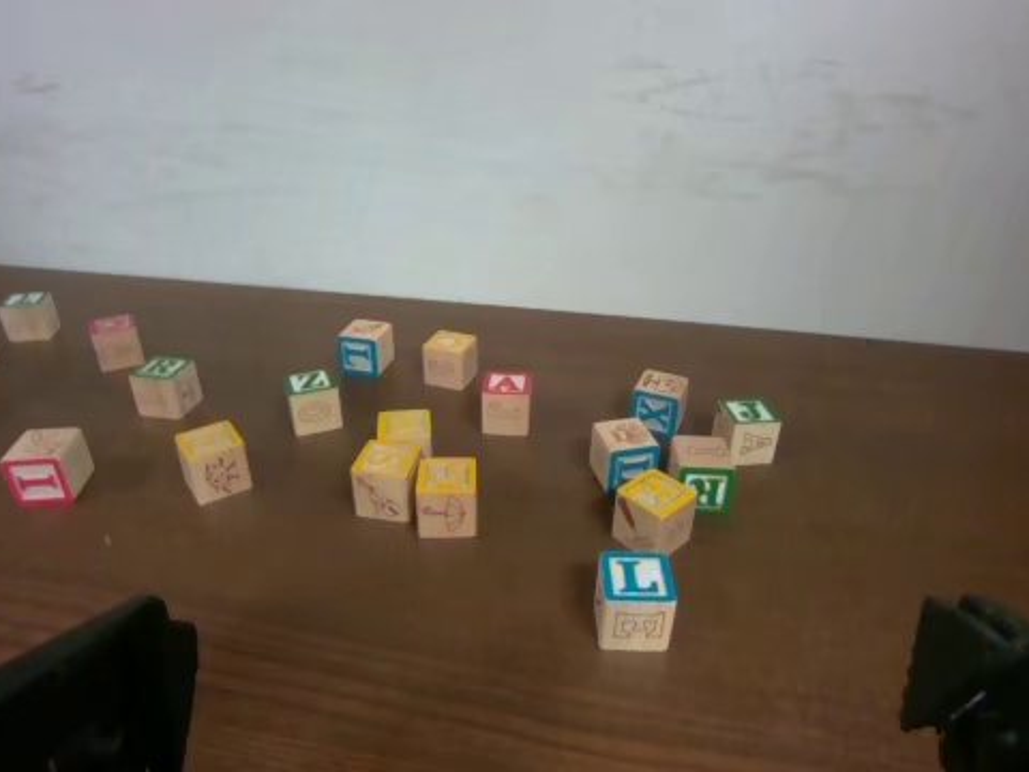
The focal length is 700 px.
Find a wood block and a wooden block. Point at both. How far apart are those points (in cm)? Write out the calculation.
Wood block: pixel (444, 492), depth ≈ 35.2 cm
Wooden block: pixel (211, 447), depth ≈ 38.0 cm
Offset in the image plane ≈ 13.3 cm
Depth offset = 38.0 - 35.2 = 2.8 cm
Straight-line distance = √(offset in the image plane² + depth offset²) = √(13.3² + 2.8²) = 13.6 cm
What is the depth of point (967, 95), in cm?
49.4
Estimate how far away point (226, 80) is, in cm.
58.0
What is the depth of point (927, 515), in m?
0.39
